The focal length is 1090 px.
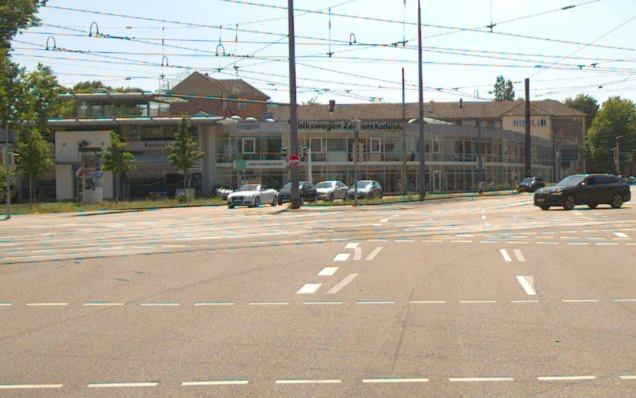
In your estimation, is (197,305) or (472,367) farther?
(197,305)

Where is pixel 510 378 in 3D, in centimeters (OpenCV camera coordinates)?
(154, 137, 864)

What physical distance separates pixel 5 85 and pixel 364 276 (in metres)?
66.6

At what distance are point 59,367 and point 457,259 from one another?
43.7ft

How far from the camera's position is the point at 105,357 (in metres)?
10.0

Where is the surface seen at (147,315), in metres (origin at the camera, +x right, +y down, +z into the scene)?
(-1.99, 1.31, 13.20)

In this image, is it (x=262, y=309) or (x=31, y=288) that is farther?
(x=31, y=288)

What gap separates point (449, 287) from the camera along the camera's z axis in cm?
1638

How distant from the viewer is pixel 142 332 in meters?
11.8

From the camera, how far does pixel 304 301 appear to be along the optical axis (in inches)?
580

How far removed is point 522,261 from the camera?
21.1 meters

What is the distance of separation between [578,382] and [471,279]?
9.26 metres

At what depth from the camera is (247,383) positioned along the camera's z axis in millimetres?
8513

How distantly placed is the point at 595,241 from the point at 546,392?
1881cm

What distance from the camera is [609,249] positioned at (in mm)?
23799

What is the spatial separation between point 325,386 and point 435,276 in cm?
1016

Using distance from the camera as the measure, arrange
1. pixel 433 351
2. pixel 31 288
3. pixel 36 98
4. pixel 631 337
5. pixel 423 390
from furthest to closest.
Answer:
pixel 36 98, pixel 31 288, pixel 631 337, pixel 433 351, pixel 423 390

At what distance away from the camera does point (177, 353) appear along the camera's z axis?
10.2 metres

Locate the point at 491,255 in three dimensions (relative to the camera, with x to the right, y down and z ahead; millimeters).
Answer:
(3586, 1123, 22453)

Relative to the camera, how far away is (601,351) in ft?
32.6

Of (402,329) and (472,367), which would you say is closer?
(472,367)

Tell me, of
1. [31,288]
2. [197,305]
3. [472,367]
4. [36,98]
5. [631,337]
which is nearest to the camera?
[472,367]

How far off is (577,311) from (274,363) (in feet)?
17.2
